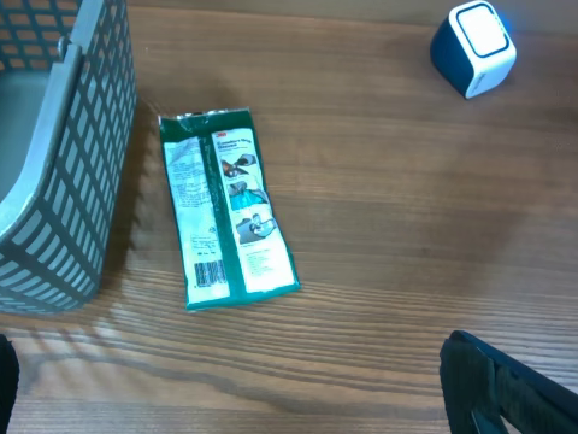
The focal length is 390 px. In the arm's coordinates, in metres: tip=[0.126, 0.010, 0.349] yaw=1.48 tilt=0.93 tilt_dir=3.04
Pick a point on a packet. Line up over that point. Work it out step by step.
Packet: at (235, 253)
Where the gripper would land: (227, 403)
Gap right in the picture ≈ 0.006 m
Gap up in the picture ≈ 0.167 m
Picture right, in the arm's axes = (cos(yaw), sin(yaw)) = (cos(1.48), sin(1.48)) = (0.091, 0.996)
Picture up, in the arm's axes = (-sin(yaw), cos(yaw)) = (-0.996, 0.091)
Move = gap right × picture right + gap up × picture up = 0.006 × (0.091, 0.996) + 0.167 × (-0.996, 0.091) = (-0.166, 0.021) m
Goal = tip + move = (0.126, 0.010) + (-0.166, 0.021) = (-0.040, 0.031) m
Length of the move = √((-0.166)² + 0.021²) = 0.167 m
Lined up already (within 0.02 m)? 0.167 ≥ 0.02, so no
